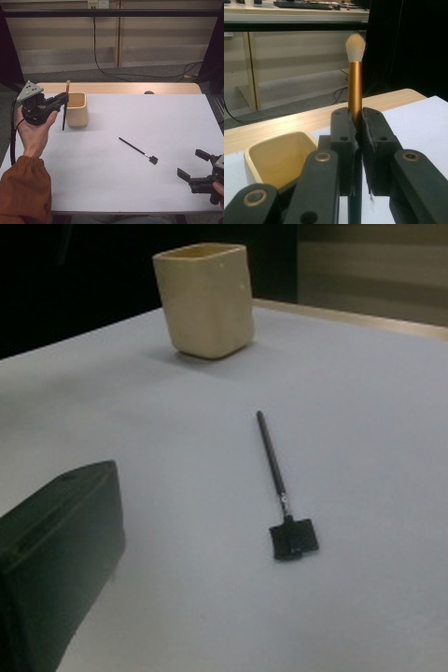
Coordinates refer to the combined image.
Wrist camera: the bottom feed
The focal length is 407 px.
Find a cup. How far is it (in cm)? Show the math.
Position in the image: (204, 299)
Edge pixels: (162, 306), (251, 296)
Size in the image = √((251 - 162)² + (306 - 296)²) = 90 px
Physical size ≈ 10.0 cm
Depth = focal length · physical size / size in the image = 407 · 10.0 / 90 = 45.2 cm
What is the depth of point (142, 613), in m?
0.203
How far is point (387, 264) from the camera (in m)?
1.522
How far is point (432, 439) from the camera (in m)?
0.303
